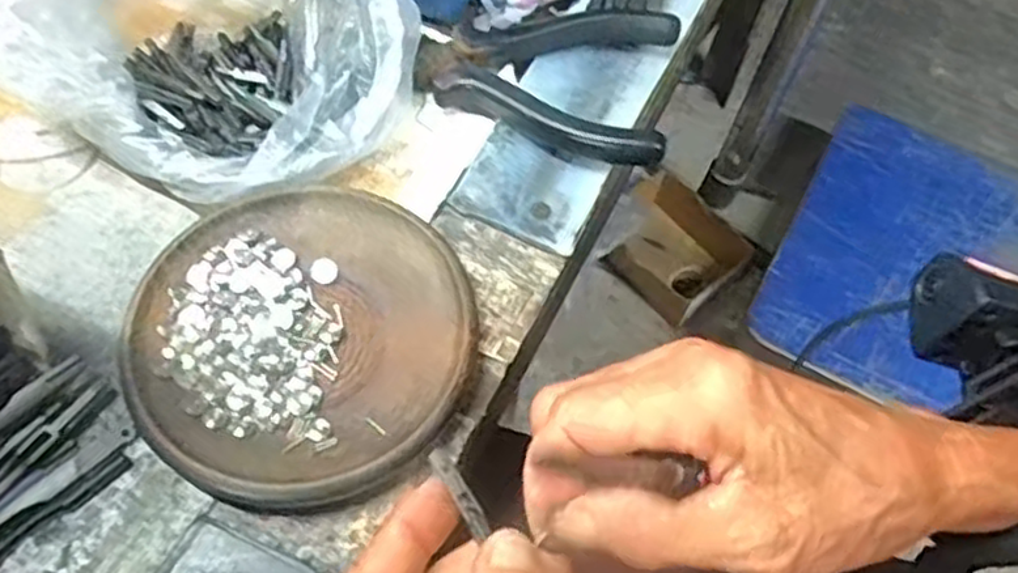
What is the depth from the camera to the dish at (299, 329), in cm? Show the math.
Opposite edges: (118, 349), (477, 349)
Physical span across the line of sight ≈ 12.1 cm
Span in the image = 477 − 118 = 359 px
Focal length ≈ 860 px
Distance = focal length × physical span / span in the image = 860 × 12.1 / 359 = 29.0 cm
